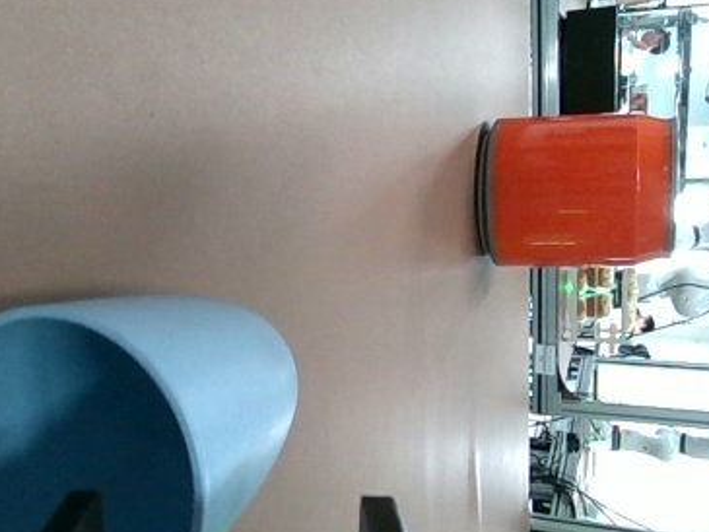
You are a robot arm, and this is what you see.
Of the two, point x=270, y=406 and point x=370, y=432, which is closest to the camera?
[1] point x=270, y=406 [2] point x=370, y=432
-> 1
